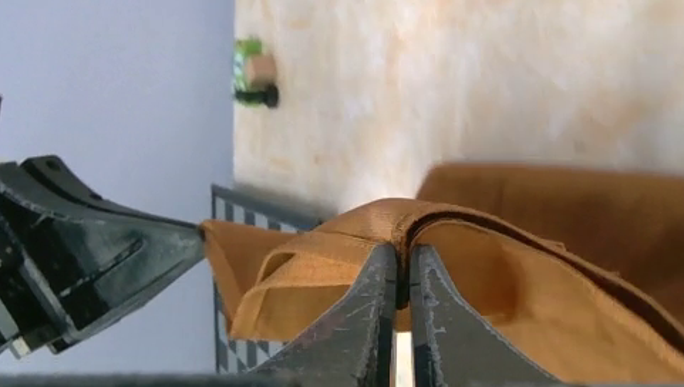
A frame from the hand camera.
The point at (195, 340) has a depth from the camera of 33.7 inches.
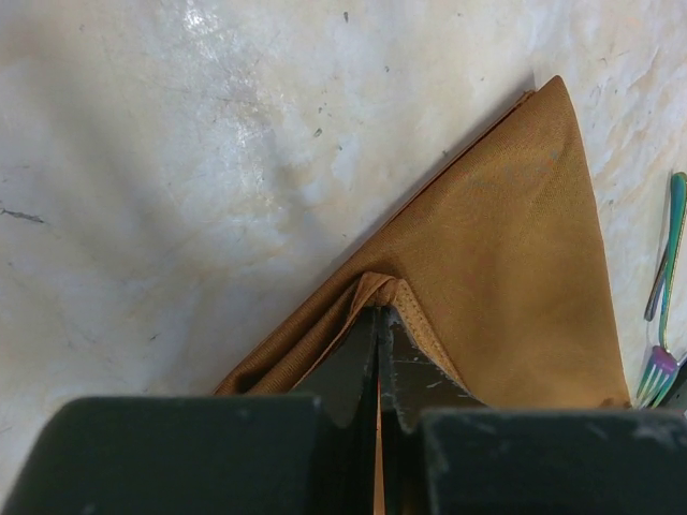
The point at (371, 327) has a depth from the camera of 4.8 inches.
